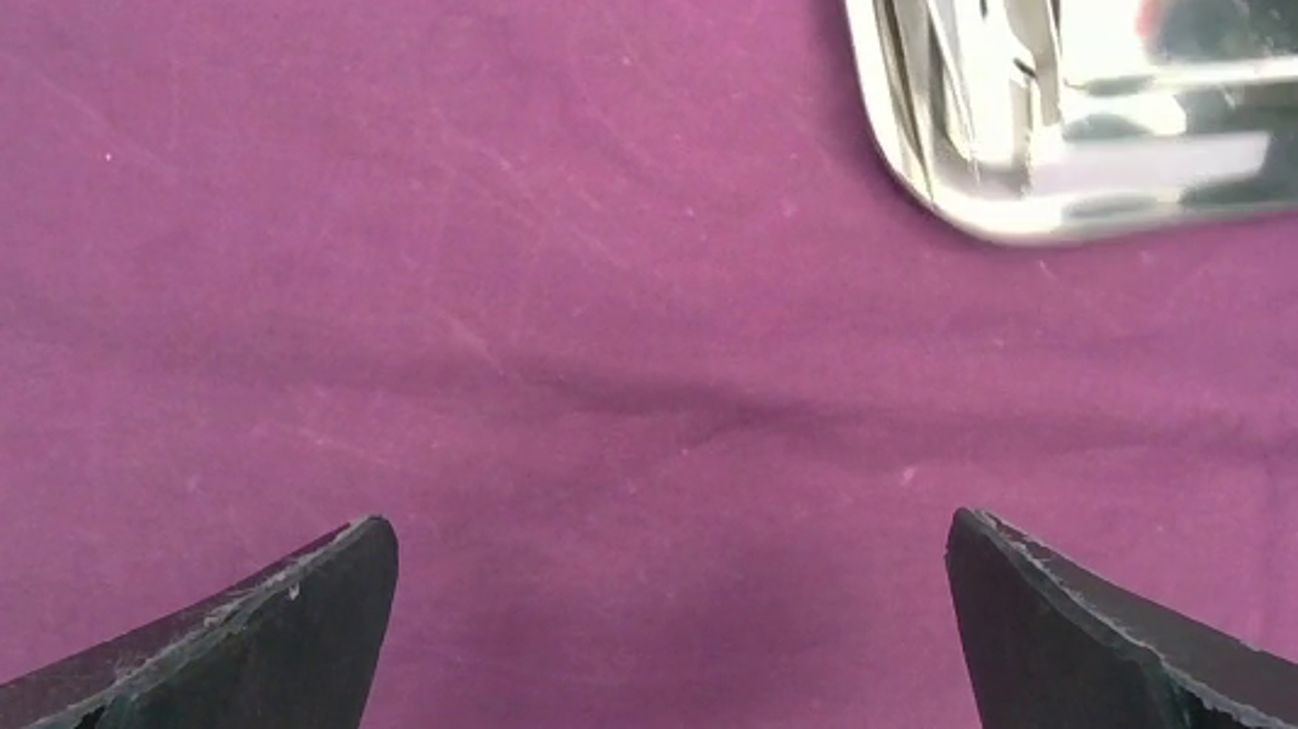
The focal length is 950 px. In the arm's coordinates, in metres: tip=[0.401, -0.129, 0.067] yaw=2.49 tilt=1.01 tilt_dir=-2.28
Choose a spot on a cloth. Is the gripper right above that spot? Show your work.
Cloth: at (404, 159)
Spot straight below the gripper: (659, 531)
Error right in the picture ~ -0.055 m
Error up in the picture ~ 0.077 m
Picture right, in the arm's axes = (cos(yaw), sin(yaw)) = (cos(2.49), sin(2.49)) = (-0.795, 0.606)
Picture up, in the arm's axes = (-sin(yaw), cos(yaw)) = (-0.606, -0.795)
Move = error right * picture right + error up * picture up = -0.055 * (-0.795, 0.606) + 0.077 * (-0.606, -0.795) = (-0.003, -0.095) m
New position = tip + move = (0.401, -0.129) + (-0.003, -0.095) = (0.398, -0.224) m
Distance to move = sqrt((-0.003)**2 + (-0.095)**2) = 0.095 m
Lined up (within 0.02 m)? 0.095 >= 0.02, so no
